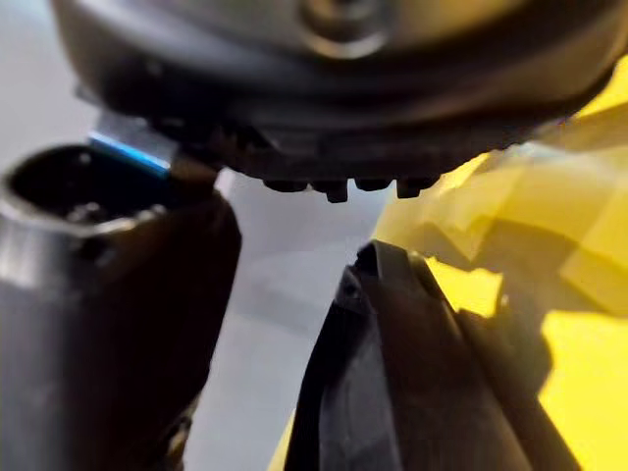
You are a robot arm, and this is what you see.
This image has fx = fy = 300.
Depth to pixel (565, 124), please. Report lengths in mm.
100mm

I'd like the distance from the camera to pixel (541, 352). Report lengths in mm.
75mm

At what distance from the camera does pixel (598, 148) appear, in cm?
8.3cm

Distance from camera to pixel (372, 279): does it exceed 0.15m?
nope

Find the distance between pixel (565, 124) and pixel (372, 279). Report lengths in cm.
8.5cm

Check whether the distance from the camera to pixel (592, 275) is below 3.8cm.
nope

